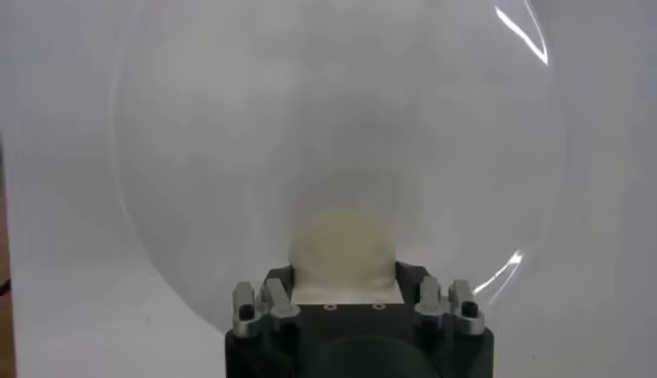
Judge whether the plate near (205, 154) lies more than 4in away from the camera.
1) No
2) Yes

2

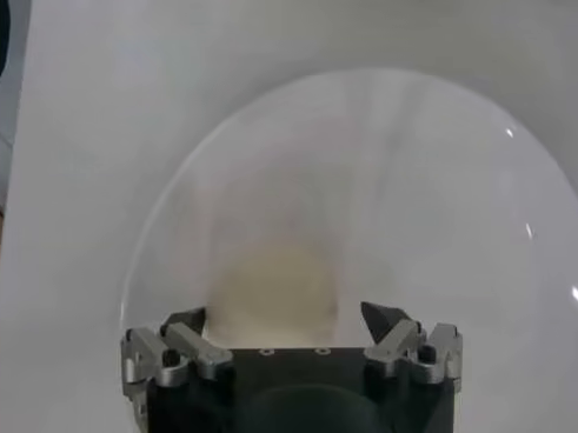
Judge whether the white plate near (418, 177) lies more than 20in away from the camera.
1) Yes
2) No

2

